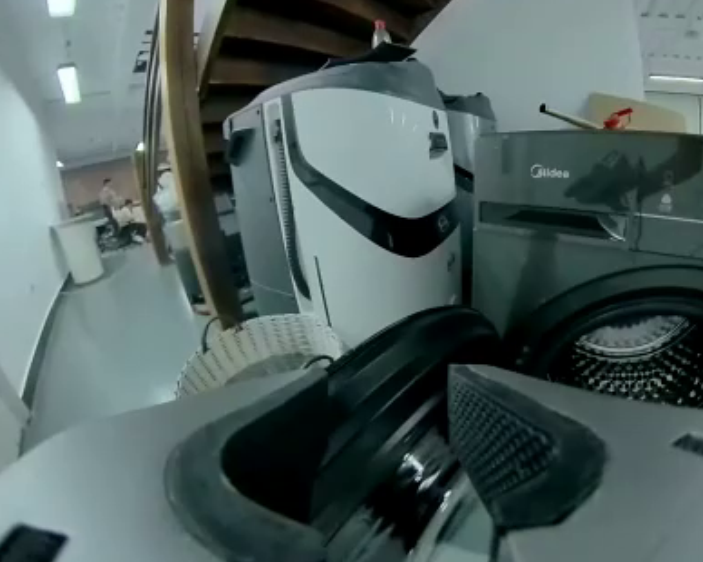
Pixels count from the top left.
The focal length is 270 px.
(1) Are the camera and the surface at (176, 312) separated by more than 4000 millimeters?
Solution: Nope.
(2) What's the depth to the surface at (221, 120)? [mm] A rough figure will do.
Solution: Approximately 1315 millimeters.
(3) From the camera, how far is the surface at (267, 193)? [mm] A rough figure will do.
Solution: 735 millimeters.
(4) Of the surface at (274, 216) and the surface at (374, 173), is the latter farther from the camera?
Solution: Nope.
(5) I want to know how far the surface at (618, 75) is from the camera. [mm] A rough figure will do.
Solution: About 777 millimeters from the camera.
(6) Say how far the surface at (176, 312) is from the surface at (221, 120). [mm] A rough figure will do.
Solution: About 1314 millimeters apart.
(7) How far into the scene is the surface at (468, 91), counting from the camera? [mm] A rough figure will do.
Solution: Close to 1319 millimeters.
